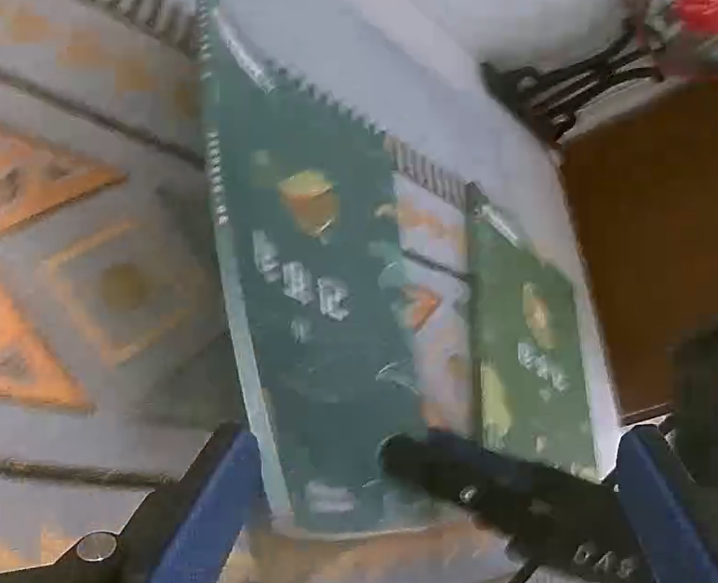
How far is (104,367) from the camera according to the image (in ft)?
0.558

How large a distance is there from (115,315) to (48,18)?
125 millimetres

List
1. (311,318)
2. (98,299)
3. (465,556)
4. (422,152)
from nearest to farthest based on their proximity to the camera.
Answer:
1. (98,299)
2. (311,318)
3. (465,556)
4. (422,152)

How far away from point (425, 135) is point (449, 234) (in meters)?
0.081

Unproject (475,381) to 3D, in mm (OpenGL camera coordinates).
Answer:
(68, -54, -330)

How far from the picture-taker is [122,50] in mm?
214

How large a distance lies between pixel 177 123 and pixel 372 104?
0.162 metres

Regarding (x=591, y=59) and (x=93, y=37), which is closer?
(x=93, y=37)

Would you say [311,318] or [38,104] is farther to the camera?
[311,318]

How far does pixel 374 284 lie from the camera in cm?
27.7

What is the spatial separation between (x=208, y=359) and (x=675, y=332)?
50.2 centimetres

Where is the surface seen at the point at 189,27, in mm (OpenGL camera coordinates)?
(-86, 127, -249)

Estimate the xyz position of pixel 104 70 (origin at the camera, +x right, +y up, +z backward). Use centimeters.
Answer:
(-10.6, 8.8, -20.4)

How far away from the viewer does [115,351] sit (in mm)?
175

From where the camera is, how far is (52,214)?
17.2cm

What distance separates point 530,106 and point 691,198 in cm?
20.9

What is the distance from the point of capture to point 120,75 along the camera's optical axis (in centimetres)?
21.0

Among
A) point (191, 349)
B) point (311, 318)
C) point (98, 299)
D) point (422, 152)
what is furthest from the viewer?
point (422, 152)

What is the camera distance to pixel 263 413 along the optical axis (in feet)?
0.653

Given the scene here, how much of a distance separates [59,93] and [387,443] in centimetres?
19.4

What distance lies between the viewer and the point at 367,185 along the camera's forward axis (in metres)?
0.302

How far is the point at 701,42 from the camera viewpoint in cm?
47.8

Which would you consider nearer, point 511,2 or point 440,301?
point 440,301
